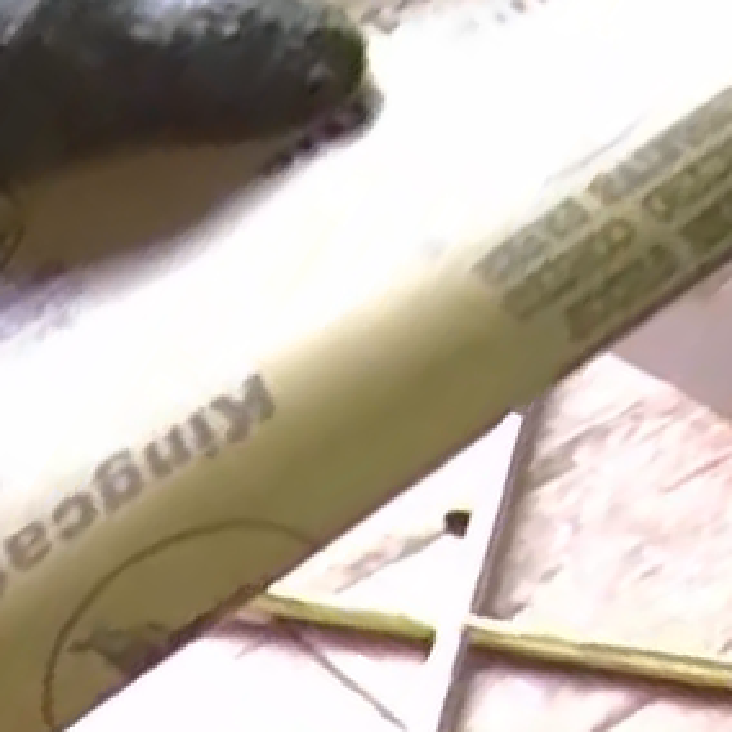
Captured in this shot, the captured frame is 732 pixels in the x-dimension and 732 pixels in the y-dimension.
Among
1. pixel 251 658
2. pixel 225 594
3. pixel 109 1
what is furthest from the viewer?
pixel 251 658

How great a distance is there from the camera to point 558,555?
34.21 inches

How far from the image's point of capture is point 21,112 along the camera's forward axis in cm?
35.5

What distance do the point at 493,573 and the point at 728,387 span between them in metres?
0.22

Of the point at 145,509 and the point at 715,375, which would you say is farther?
the point at 715,375

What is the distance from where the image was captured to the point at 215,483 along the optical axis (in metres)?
0.31

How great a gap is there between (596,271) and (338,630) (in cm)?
51.3

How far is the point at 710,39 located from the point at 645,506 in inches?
21.17

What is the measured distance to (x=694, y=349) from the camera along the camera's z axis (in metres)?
1.00

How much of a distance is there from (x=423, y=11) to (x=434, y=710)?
466 millimetres

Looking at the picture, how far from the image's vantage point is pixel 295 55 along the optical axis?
0.36 metres

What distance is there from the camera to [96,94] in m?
0.35

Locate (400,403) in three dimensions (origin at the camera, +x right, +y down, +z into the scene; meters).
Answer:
(0.006, 0.007, 0.317)

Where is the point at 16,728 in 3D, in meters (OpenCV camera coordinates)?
(-0.064, 0.066, 0.306)

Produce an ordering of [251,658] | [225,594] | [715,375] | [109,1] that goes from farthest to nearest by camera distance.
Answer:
[715,375]
[251,658]
[109,1]
[225,594]

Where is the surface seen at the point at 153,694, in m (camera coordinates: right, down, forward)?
(-0.096, 0.150, 0.769)

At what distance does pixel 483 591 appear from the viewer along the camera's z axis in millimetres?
856

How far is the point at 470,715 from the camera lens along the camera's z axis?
78.3 centimetres

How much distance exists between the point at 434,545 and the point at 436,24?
51.1cm

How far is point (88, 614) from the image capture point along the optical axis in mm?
307

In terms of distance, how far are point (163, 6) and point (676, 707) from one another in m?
0.52

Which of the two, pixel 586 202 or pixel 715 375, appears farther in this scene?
pixel 715 375

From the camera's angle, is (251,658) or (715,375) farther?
(715,375)
